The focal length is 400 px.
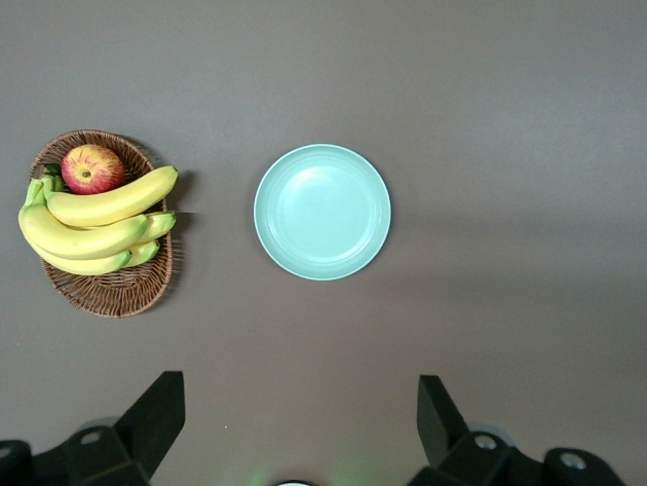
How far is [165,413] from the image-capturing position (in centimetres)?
13.4

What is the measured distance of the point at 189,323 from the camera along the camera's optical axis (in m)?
0.644

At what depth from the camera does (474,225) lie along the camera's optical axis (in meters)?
0.596

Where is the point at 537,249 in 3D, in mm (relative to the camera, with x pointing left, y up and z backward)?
(-326, -9, -599)

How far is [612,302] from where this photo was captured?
61.2cm

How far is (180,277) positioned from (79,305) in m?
0.155

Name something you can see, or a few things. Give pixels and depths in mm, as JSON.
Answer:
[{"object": "mint-green plate", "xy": [321, 212], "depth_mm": 596}, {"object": "red-yellow apple", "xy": [92, 167], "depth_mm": 528}, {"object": "brown wicker basket", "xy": [118, 294], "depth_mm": 625}]

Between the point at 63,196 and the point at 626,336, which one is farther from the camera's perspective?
the point at 626,336

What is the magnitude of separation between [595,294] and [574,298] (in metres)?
0.032

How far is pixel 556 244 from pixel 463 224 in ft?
0.476

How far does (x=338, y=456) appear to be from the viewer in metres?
0.680

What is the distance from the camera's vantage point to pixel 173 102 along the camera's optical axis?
57.7cm

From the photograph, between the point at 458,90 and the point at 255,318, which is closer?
the point at 458,90

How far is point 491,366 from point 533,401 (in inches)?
3.84

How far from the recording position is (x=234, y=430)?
2.226 ft

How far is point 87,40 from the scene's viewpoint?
565mm

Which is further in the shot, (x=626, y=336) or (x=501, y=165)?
(x=626, y=336)

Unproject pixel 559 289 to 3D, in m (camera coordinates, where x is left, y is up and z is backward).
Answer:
(-0.366, -0.072, -0.611)
